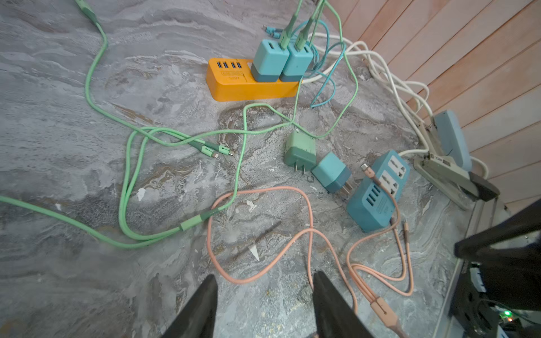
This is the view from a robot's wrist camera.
Teleop here, how wide is the teal adapter at pixel (271, 57) so I can set the jaws? approx. 42 mm
How far does the camera sit from the orange power strip at pixel (232, 83)? approx. 262 mm
What is the true 3D distance from the orange power strip at pixel (232, 83) to the teal adapter at pixel (271, 57)? approx. 62 mm
Quick one: depth of the teal adapter at pixel (271, 57)? approx. 250 mm
